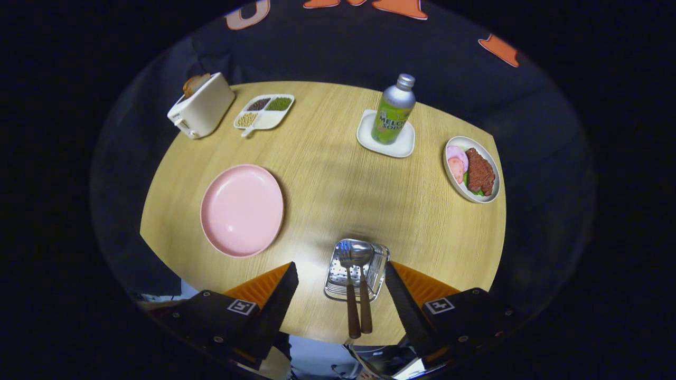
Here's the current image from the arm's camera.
the spot at x=463, y=171 vs the soda bottle seen at x=393, y=109 nearer camera:
the soda bottle seen at x=393, y=109
z offset the spot at x=315, y=146 from the pink plate seen at x=241, y=210:
2.1 inches
the spot at x=389, y=131 distance from viewpoint:
12.2 inches
the round wooden table seen at x=338, y=174 observed depth:
13.6 inches
